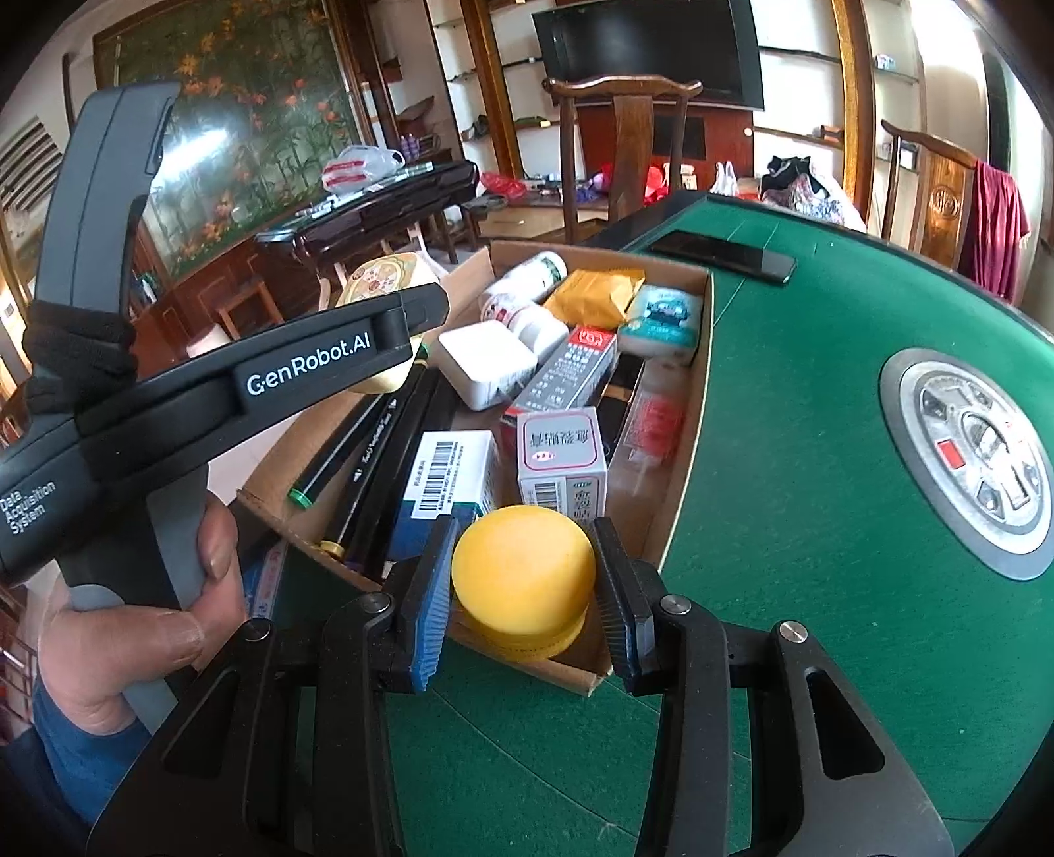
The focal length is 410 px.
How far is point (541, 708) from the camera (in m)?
0.135
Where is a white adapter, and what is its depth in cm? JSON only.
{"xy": [486, 363], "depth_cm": 22.8}
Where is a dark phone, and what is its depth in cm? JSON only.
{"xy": [722, 256], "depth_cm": 36.3}
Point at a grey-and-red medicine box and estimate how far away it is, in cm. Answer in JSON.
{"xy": [562, 462], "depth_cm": 15.3}
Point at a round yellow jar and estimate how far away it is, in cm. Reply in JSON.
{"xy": [524, 581], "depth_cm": 9.8}
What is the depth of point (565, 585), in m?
0.097
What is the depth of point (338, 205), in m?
1.317
